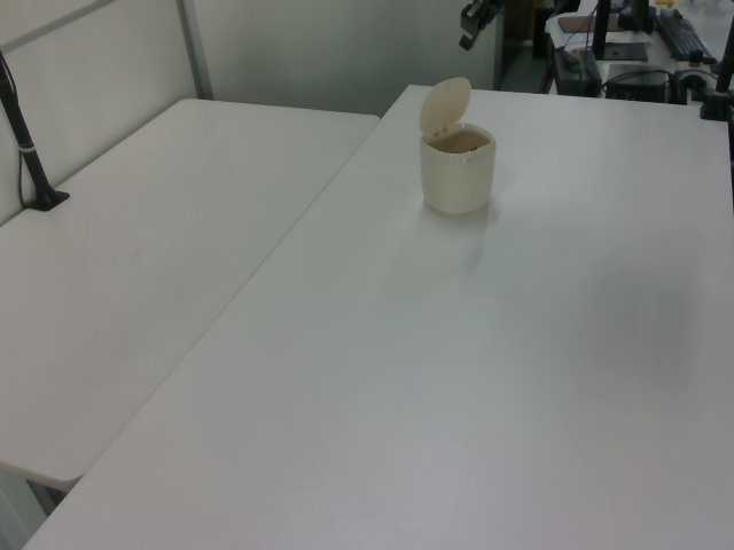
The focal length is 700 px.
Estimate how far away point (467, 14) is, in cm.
110.9
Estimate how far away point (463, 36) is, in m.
1.189
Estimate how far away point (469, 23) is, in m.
1.123
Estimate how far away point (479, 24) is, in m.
1.157
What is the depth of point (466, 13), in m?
1.109
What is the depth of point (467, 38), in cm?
118.8
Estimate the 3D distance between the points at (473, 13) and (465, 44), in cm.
9.1
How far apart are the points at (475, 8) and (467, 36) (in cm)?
8.0
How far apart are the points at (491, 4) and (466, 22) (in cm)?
4.8
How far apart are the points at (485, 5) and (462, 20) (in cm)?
4.4
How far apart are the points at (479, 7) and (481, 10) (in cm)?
1.0
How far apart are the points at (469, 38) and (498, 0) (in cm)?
7.7
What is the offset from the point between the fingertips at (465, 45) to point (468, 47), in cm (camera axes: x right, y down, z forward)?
0.5, 0.7, -1.0
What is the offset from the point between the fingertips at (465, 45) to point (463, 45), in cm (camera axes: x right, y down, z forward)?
-0.4, 0.5, -1.5
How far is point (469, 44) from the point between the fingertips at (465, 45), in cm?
1.6
